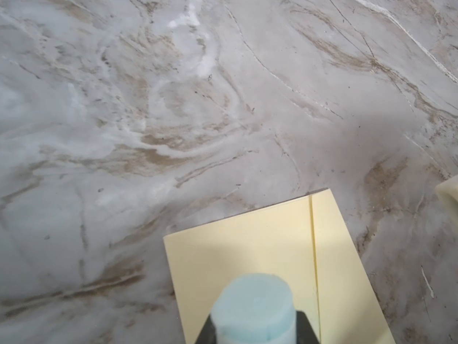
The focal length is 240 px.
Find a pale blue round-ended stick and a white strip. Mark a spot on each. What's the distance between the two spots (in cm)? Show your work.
Pale blue round-ended stick: at (254, 316), depth ~ 6.4 cm
White strip: at (366, 3), depth ~ 28.7 cm
Difference across the image ~ 26.6 cm
Depth difference = 28.7 - 6.4 = 22.3 cm
Total distance = sqrt(difference across the image**2 + depth difference**2) = sqrt(26.6**2 + 22.3**2) = 34.7 cm
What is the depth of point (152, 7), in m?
0.184
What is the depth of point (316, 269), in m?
0.146
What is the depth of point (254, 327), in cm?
6.2
